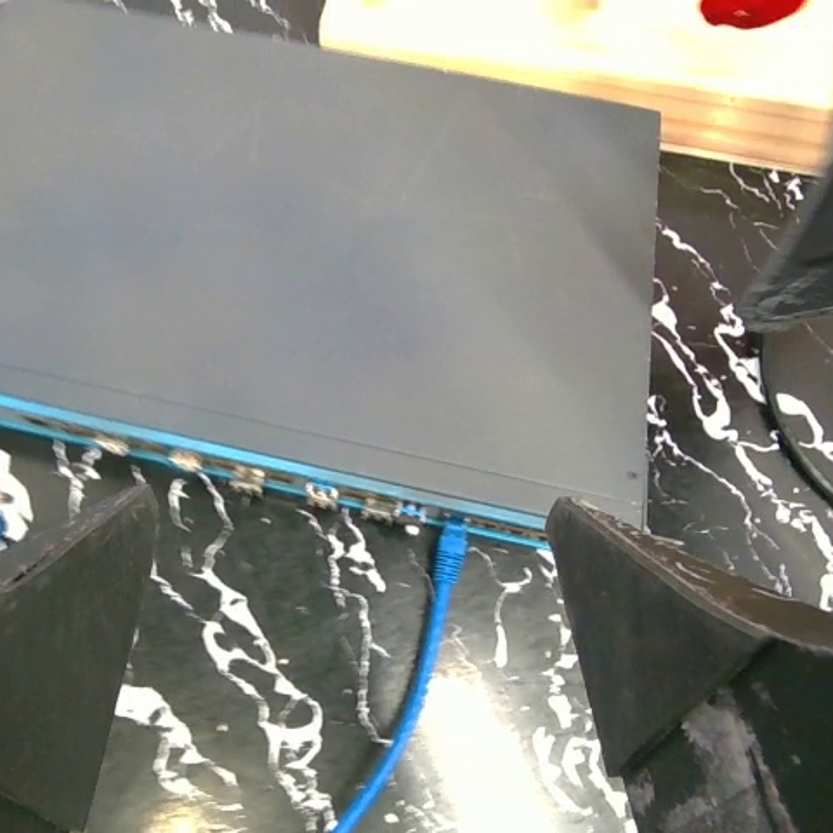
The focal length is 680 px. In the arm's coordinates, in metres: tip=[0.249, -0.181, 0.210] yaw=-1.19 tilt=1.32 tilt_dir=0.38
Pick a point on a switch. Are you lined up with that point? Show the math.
Switch: at (242, 261)
Where the gripper would land if lowered vertically: (343, 643)
Gap right in the picture ≈ -0.061 m
Gap up in the picture ≈ 0.191 m
Picture right, in the arm's axes = (cos(yaw), sin(yaw)) = (cos(-1.19), sin(-1.19)) = (0.372, -0.928)
Picture up, in the arm's axes = (-sin(yaw), cos(yaw)) = (0.928, 0.372)
Move = gap right × picture right + gap up × picture up = -0.061 × (0.372, -0.928) + 0.191 × (0.928, 0.372) = (0.155, 0.128) m
Goal = tip + move = (0.249, -0.181) + (0.155, 0.128) = (0.404, -0.053) m
Length of the move = √(0.155² + 0.128²) = 0.201 m
Lined up (within 0.02 m)? 0.201 ≥ 0.02, so no
